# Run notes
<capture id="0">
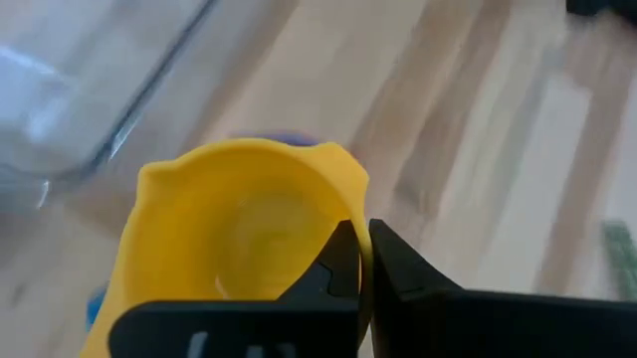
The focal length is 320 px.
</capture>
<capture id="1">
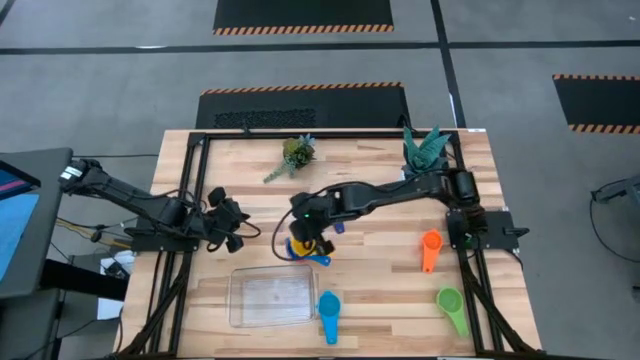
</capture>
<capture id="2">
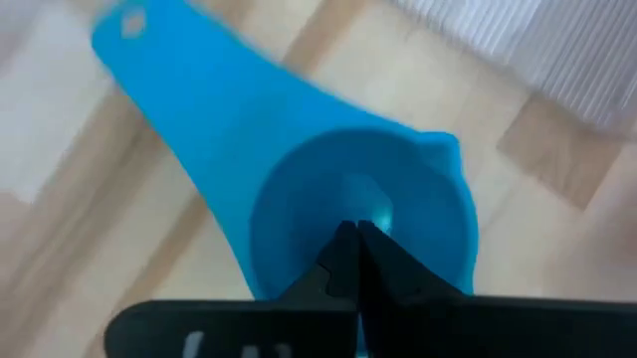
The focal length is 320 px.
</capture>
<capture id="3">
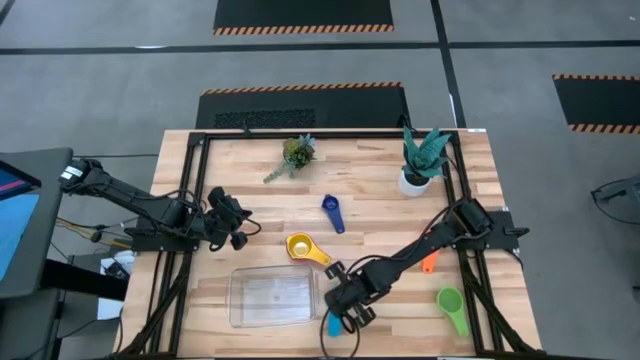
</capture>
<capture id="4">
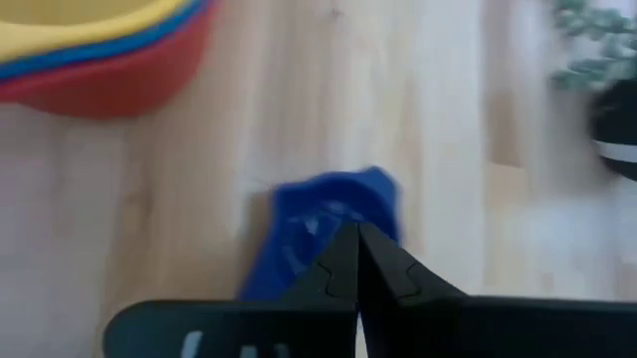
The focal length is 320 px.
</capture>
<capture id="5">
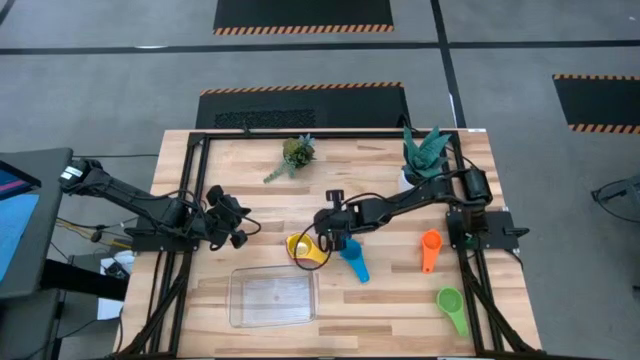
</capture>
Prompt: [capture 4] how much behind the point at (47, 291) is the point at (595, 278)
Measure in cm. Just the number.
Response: 10.5

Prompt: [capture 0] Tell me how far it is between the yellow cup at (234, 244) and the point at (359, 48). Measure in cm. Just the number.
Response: 20.1

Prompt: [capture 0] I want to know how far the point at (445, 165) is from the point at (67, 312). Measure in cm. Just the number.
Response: 26.8

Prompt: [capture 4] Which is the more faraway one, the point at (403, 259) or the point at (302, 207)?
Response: point at (302, 207)

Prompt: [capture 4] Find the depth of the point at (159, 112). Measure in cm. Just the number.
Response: 12.4

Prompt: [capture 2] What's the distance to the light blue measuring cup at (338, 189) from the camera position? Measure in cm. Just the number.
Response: 11.7

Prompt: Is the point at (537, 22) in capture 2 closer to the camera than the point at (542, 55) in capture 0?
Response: yes

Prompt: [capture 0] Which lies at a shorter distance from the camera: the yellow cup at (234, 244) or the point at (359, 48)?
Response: yellow cup at (234, 244)

